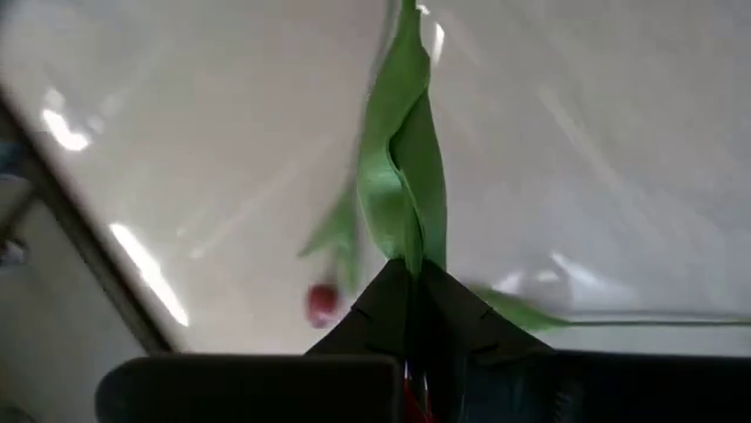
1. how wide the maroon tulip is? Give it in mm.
33
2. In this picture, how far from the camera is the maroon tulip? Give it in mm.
404
